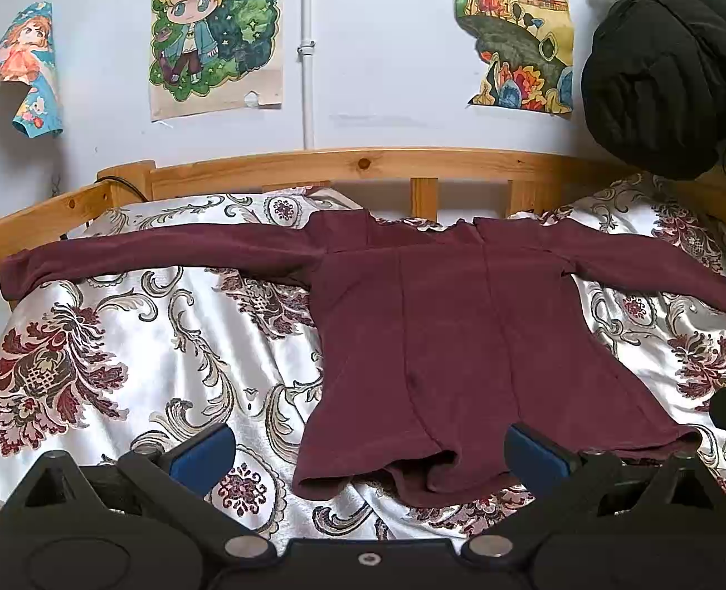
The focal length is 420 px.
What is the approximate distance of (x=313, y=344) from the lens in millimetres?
460

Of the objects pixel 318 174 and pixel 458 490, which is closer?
pixel 458 490

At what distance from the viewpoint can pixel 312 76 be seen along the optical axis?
27.21 inches

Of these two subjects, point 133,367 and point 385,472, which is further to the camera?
point 133,367

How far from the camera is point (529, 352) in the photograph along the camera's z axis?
433mm

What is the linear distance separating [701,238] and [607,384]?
0.403 m

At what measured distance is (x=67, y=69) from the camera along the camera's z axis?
0.606 meters

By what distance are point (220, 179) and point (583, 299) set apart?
60.4 centimetres

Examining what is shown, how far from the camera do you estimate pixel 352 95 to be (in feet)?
2.339

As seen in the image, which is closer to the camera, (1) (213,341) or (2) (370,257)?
(1) (213,341)

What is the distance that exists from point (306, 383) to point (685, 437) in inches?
14.70

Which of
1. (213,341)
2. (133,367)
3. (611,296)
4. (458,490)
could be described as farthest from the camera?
(611,296)

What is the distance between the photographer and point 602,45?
479mm

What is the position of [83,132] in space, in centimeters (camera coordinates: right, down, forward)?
(-56.7, -34.3, 66.5)

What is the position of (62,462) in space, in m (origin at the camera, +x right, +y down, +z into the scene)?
(-0.070, 0.037, 0.072)

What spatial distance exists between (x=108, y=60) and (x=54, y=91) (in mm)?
126

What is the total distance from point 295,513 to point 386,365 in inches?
7.44

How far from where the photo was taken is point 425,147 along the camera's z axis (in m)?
0.741

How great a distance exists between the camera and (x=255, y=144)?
0.726 m

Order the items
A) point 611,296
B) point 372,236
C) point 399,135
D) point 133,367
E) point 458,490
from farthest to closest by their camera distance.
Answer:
point 399,135 → point 372,236 → point 611,296 → point 133,367 → point 458,490

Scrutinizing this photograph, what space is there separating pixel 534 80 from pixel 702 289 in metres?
0.518

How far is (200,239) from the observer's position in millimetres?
479

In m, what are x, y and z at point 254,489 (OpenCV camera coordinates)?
(-0.076, 0.134, 0.261)
